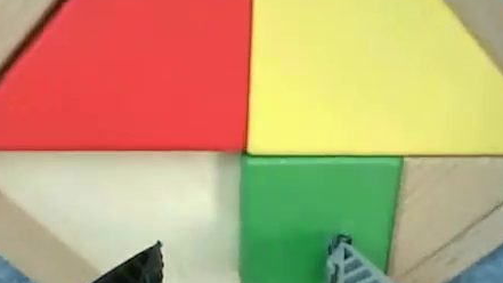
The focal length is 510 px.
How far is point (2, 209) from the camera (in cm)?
12.6
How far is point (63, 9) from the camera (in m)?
0.108
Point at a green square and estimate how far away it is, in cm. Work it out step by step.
Pixel: (299, 201)
Edges: (241, 221), (394, 223)
Size in the image = √((394 - 241)² + (223 - 221)²) = 153 px
True size ≈ 3.6 cm
Distance from the camera = focal length · true size / size in the image = 510 · 3.6 / 153 = 12.0 cm
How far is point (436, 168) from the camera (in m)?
0.119
